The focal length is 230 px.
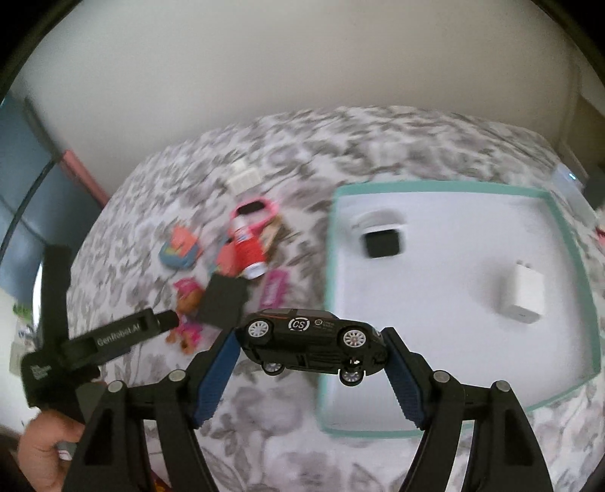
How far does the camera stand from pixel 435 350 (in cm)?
16.2

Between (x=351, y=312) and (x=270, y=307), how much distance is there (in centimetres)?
7.5

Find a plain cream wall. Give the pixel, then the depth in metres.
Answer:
(302,67), 0.377 metres

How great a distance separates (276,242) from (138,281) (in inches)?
9.93

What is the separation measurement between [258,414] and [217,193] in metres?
0.329

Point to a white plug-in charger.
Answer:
(525, 295)

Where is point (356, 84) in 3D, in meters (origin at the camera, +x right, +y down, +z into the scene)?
(0.107, -0.392, 0.381)

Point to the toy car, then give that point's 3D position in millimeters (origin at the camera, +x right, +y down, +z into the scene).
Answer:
[312, 342], at (2, 32, 95)

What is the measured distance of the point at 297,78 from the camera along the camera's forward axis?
1.316ft

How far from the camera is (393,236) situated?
194 mm

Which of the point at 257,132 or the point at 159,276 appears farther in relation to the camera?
the point at 257,132

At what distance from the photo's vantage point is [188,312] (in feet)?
0.743

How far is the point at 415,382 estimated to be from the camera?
68mm

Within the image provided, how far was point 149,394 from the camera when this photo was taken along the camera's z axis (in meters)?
0.061

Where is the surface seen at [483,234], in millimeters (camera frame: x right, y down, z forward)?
(189, -34, 195)

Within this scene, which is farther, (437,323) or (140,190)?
(140,190)

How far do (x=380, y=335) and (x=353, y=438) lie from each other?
11.4cm

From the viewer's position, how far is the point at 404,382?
3.00 inches

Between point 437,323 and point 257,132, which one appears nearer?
point 437,323

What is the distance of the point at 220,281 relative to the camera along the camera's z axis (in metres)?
0.215

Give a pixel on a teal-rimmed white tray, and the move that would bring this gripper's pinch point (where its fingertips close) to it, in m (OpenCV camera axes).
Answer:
[446,187], offset (0.152, -0.124, 0.082)
